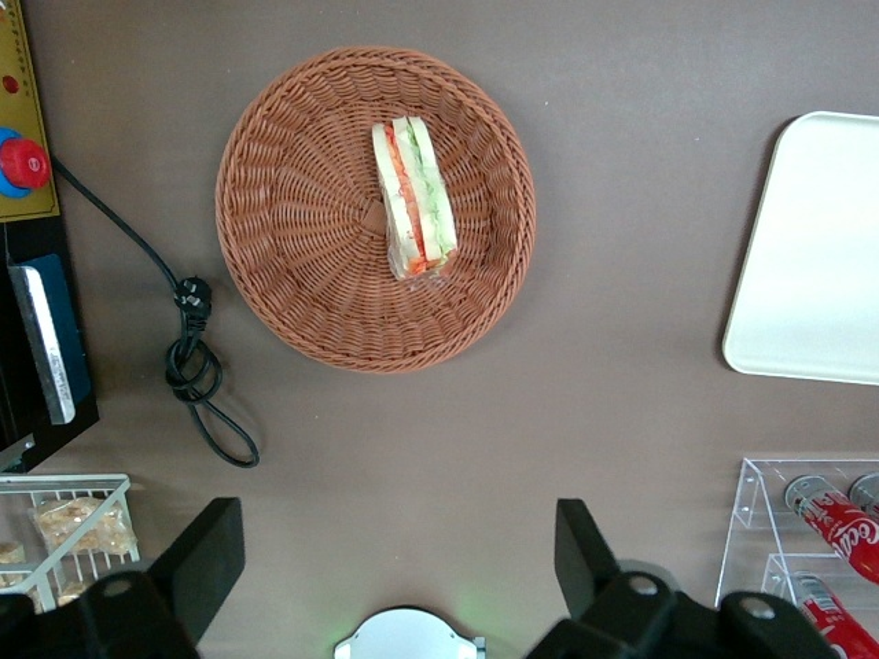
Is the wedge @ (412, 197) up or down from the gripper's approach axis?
The gripper should go up.
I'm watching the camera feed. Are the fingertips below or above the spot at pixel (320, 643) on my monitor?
The fingertips appear above the spot at pixel (320, 643) in the camera image.
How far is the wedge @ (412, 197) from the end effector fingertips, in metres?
I'd put it at 0.321 metres.
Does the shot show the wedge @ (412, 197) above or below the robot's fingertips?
The wedge @ (412, 197) appears above the robot's fingertips in the shot.
